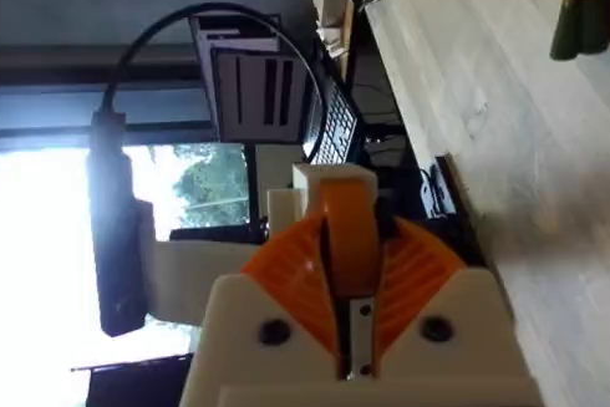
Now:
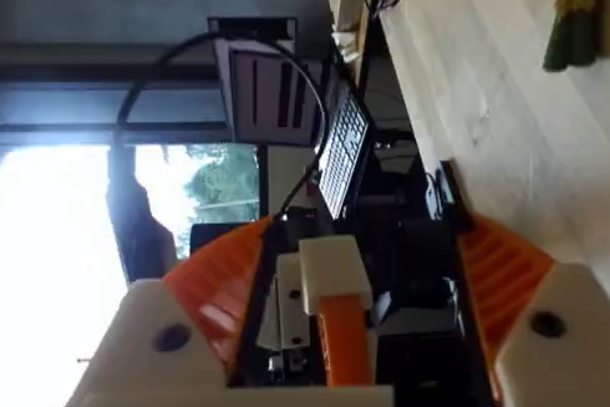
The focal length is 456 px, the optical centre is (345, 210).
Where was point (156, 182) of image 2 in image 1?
[144, 182]
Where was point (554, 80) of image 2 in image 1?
[561, 69]
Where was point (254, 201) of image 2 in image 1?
[244, 199]
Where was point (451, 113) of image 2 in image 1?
[445, 107]
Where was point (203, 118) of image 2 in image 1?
[187, 118]
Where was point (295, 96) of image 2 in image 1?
[281, 93]
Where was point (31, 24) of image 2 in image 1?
[7, 26]
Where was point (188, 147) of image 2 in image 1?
[175, 147]
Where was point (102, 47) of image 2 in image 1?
[82, 48]
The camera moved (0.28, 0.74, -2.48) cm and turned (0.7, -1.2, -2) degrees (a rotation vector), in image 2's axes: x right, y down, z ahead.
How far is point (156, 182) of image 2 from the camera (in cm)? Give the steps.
Match in image 1: (144, 182)
Lens distortion: small
With the camera's turn undone = (144, 182) rotated by (-0.7, 1.2, 2) degrees = (156, 181)
Parallax in y = 181 - 182 = -1 px, too small to triangulate
Estimated depth ≈ 349.3 cm
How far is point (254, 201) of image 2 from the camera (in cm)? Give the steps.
Match in image 1: (244, 199)
Lens distortion: small
With the camera's turn undone = (244, 199) rotated by (-0.7, 1.2, 2) degrees = (254, 201)
Parallax in x = 254 - 254 = 0 px, too small to triangulate
Estimated depth ≈ 361.8 cm
